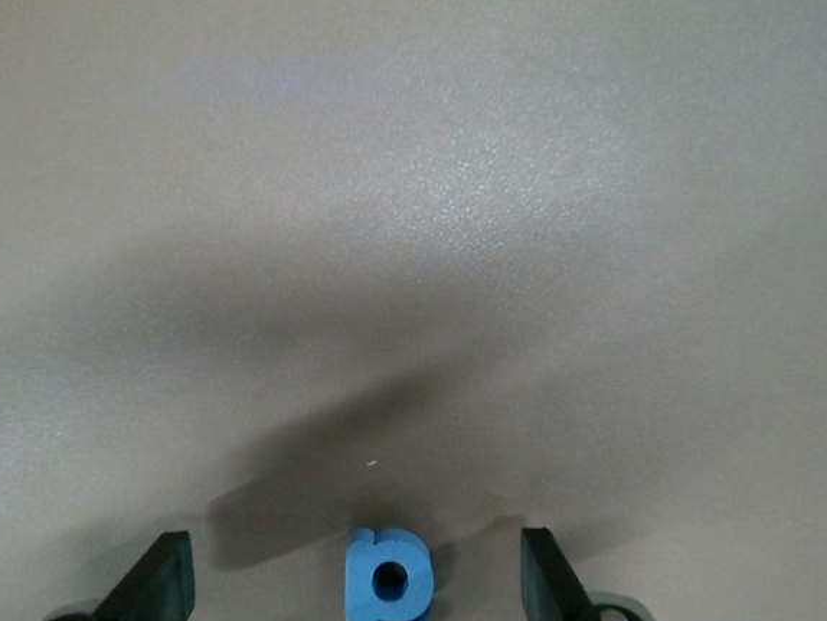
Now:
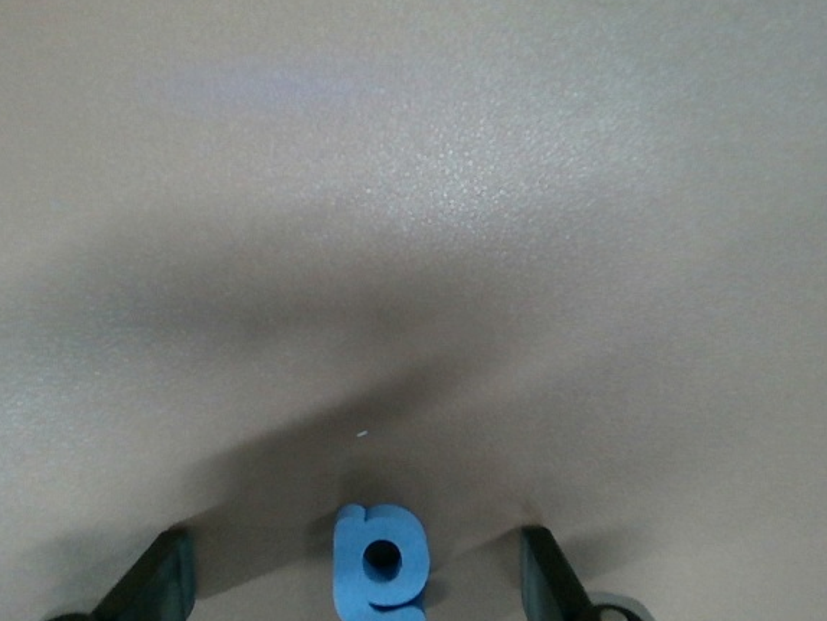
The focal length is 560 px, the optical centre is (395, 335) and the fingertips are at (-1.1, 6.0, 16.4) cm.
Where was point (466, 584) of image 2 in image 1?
[467, 583]
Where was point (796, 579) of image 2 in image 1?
[787, 578]
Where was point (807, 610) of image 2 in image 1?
[799, 607]
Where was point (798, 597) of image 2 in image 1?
[790, 595]
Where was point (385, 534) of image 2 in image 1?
[393, 556]
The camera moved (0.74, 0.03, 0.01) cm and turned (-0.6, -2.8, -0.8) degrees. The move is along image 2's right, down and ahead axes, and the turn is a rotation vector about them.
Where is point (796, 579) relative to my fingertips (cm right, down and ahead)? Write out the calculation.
In image 1: (787, 578)
Lens distortion: small
Without the rotation = (787, 578) rotated by (0.6, 2.8, 0.8) degrees = (824, 586)
Disparity in x = 824 - 796 = 28 px
Pixels from centre = 824 - 395 = 429 px
Depth = (focal length * move right - pixels from centre * move ahead) / disparity = (560 * 0.74 - 429 * 0.01) / 28 = (414.4 - 4.29) / 28 = 410.11 / 28 = 14.6 cm
Right of the camera ~ 10.6 cm
Down from the camera ~ 6.5 cm
Offset = (right, down, depth) - fingertips = (10.6, 6.5, 14.6) - (-1.1, 6.0, 16.4) = (11.7, 0.5, -1.8) cm
Would the fingertips close on that exact spot? no
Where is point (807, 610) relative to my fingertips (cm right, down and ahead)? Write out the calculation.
In image 1: (799, 607)
Lens distortion: small
Without the rotation = (799, 607) rotated by (0.6, 2.8, 0.8) degrees = (836, 616)
Disparity in x = 836 - 807 = 29 px
Pixels from centre = 836 - 395 = 441 px
Depth = (focal length * move right - pixels from centre * move ahead) / disparity = (560 * 0.74 - 441 * 0.01) / 29 = (414.4 - 4.41) / 29 = 409.99 / 29 = 14.1 cm
Right of the camera = (x - centre x) * depth / focal length = (807 - 395) * 14.1 / 560 = 10.4 cm
Down from the camera = (y - centre y) * depth / focal length = (610 - 335) * 14.1 / 560 = 6.9 cm
Offset = (right, down, depth) - fingertips = (10.4, 6.9, 14.1) - (-1.1, 6.0, 16.4) = (11.5, 0.9, -2.3) cm
Would the fingertips close on that exact spot? no
